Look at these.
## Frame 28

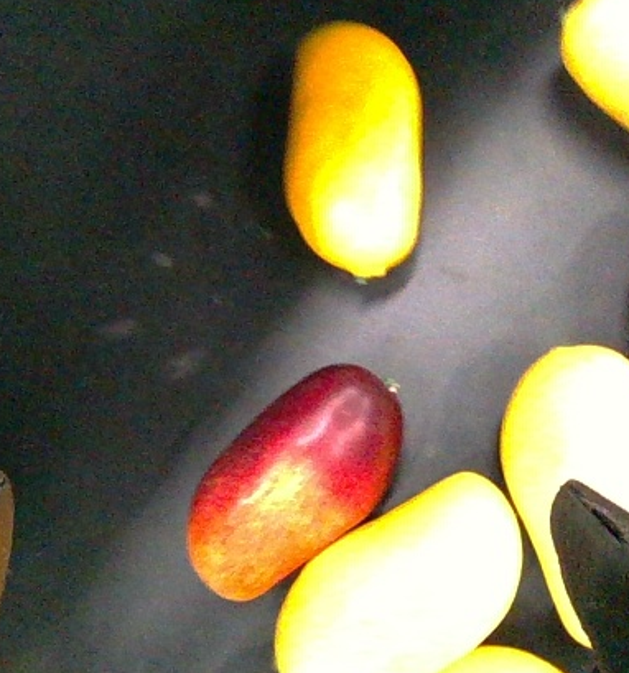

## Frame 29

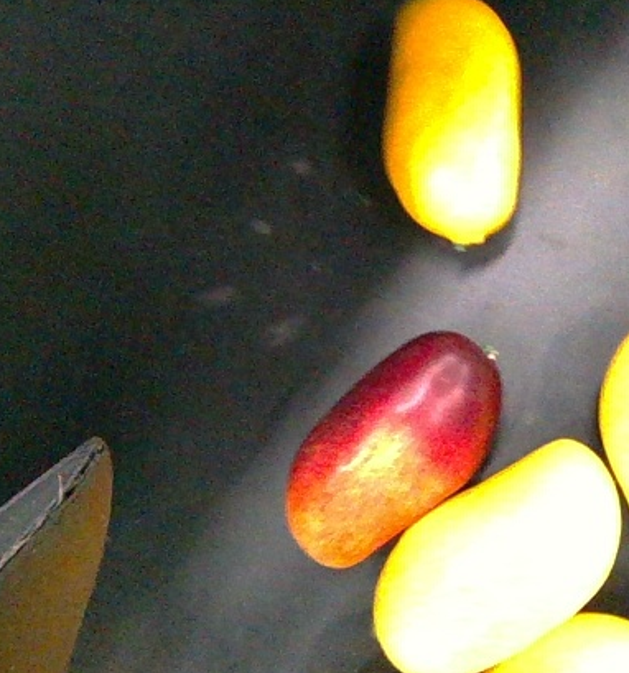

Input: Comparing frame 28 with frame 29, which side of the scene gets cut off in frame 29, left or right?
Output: right
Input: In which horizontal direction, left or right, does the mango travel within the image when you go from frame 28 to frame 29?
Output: right
